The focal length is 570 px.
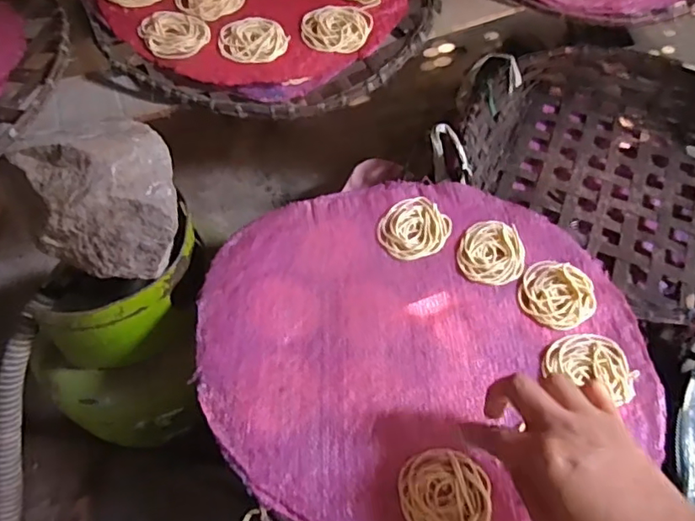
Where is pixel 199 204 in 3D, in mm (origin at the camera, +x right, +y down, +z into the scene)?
(-244, -92, 934)

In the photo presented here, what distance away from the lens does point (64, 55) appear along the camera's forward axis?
1.655 ft

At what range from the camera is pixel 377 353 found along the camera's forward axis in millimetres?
491

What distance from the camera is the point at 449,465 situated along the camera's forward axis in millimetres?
435

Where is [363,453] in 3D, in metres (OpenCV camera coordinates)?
(0.012, 0.144, 0.445)

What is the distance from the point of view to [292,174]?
956 millimetres

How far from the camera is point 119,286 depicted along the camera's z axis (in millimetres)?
587

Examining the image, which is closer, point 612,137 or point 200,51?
point 200,51

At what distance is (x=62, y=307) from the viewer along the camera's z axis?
0.56m

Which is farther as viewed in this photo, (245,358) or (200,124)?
(200,124)

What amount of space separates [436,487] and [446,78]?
0.84 metres

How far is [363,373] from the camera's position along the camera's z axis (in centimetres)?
48.2

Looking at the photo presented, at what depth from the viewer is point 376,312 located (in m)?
0.51

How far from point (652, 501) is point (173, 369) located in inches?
17.51

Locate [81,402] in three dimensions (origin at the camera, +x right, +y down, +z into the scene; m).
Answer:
(-0.267, 0.141, 0.584)

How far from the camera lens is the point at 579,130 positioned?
876mm

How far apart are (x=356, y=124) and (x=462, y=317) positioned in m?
0.59

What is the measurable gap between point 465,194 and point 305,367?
0.24m

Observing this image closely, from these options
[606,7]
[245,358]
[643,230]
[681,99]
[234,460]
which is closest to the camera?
[234,460]

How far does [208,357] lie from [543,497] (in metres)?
0.27

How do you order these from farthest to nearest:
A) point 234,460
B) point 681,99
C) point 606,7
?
point 681,99
point 606,7
point 234,460

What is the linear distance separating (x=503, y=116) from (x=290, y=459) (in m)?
0.62

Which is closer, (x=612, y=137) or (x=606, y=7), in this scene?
(x=606, y=7)
